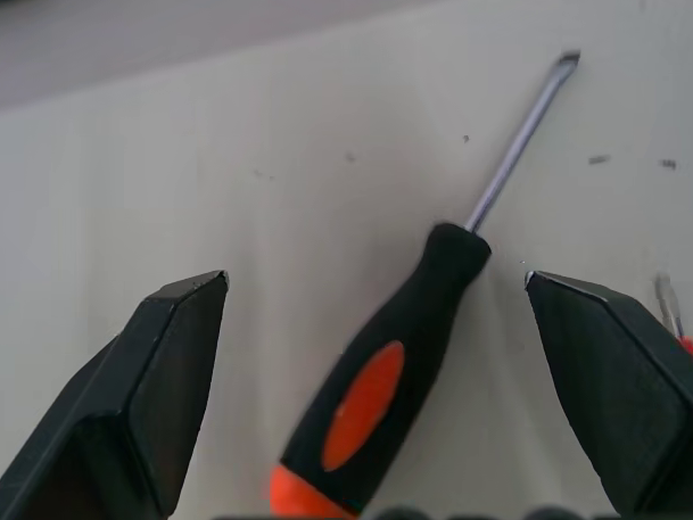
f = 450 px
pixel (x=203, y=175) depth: 16 centimetres
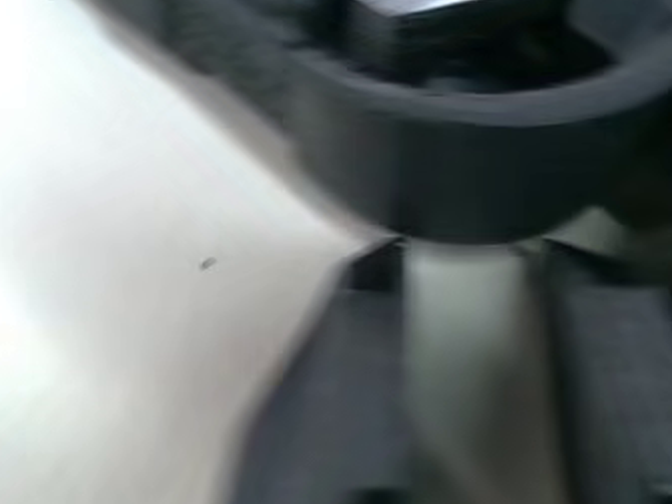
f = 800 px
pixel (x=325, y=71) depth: 8 centimetres
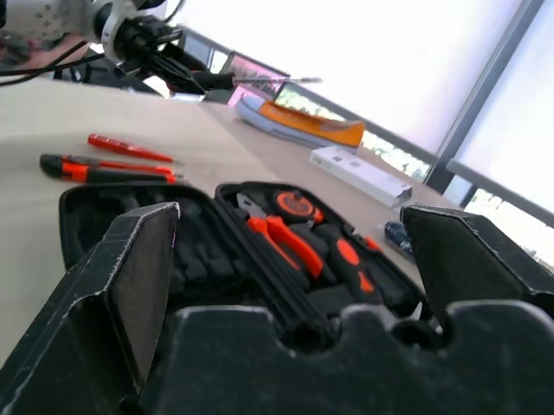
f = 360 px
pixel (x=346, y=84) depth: 99 centimetres
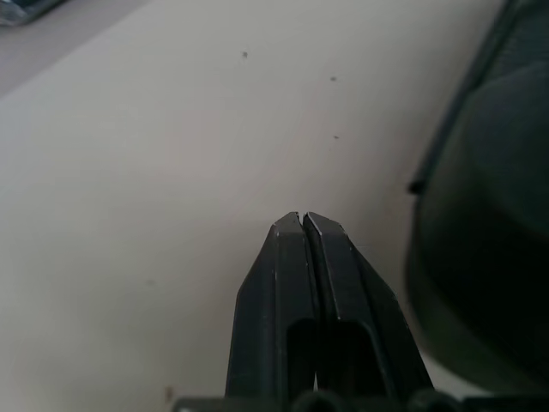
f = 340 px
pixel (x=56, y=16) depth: 21 centimetres
